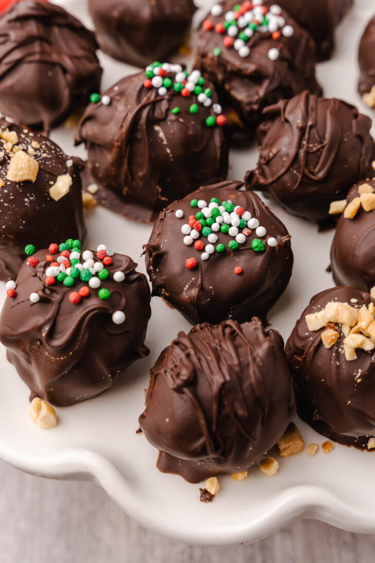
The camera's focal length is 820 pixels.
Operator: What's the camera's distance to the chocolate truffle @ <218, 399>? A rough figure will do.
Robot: 173 millimetres
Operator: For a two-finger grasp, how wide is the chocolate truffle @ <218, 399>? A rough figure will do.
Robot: 31 millimetres
